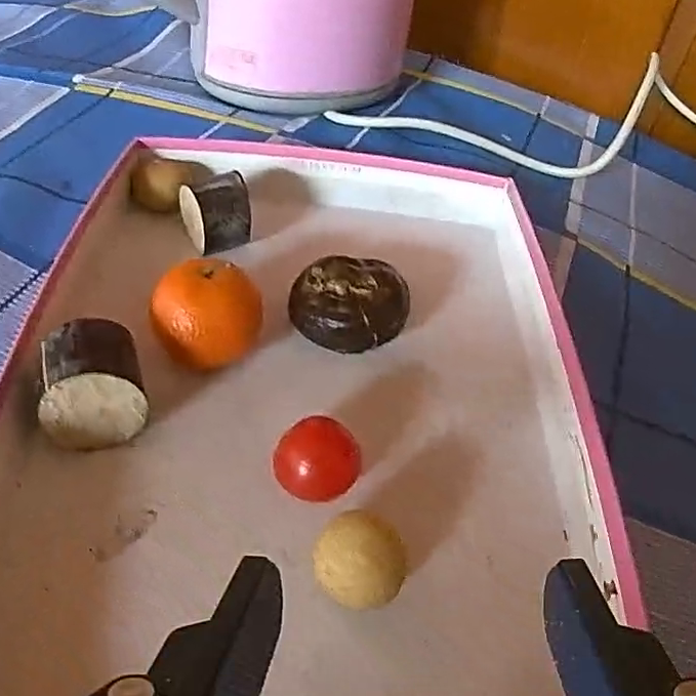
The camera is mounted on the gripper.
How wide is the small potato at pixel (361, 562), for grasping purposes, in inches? 1.0 in
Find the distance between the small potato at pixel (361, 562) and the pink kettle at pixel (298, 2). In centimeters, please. 30.9 cm
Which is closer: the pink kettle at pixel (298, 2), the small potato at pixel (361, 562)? the small potato
